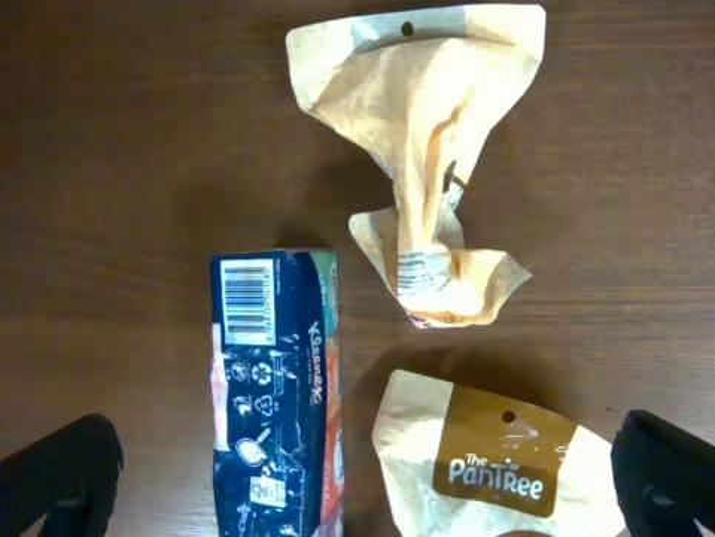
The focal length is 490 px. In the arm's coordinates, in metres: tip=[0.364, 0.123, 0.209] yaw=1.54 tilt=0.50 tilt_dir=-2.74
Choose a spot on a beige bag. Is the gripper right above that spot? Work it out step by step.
Beige bag: at (496, 469)
Where the gripper would land: (448, 334)
Error right in the image ≈ 0.026 m
Error up in the image ≈ -0.080 m
Image right, in the arm's axes = (cos(yaw), sin(yaw)) = (cos(1.54), sin(1.54)) = (0.031, 1.000)
Image up, in the arm's axes = (-sin(yaw), cos(yaw)) = (-1.000, 0.031)
Move = error right × image right + error up × image up = 0.026 × (0.031, 1.000) + (-0.080) × (-1.000, 0.031) = (0.081, 0.024) m
Goal = tip + move = (0.364, 0.123) + (0.081, 0.024) = (0.445, 0.147) m
Length of the move = √(0.081² + 0.024²) = 0.084 m
Lined up (within 0.02 m)? 0.084 ≥ 0.02, so no
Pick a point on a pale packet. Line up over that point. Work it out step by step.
Pale packet: at (411, 76)
Where the gripper would land: (448, 334)
Error right in the image ≈ -0.021 m
Error up in the image ≈ 0.136 m
Image right, in the arm's axes = (cos(yaw), sin(yaw)) = (cos(1.54), sin(1.54)) = (0.031, 1.000)
Image up, in the arm's axes = (-sin(yaw), cos(yaw)) = (-1.000, 0.031)
Move = error right × image right + error up × image up = -0.021 × (0.031, 1.000) + 0.136 × (-1.000, 0.031) = (-0.137, -0.017) m
Goal = tip + move = (0.364, 0.123) + (-0.137, -0.017) = (0.227, 0.106) m
Length of the move = √((-0.137)² + (-0.017)²) = 0.138 m
Already lined up (within 0.02 m)? 0.138 ≥ 0.02, so no
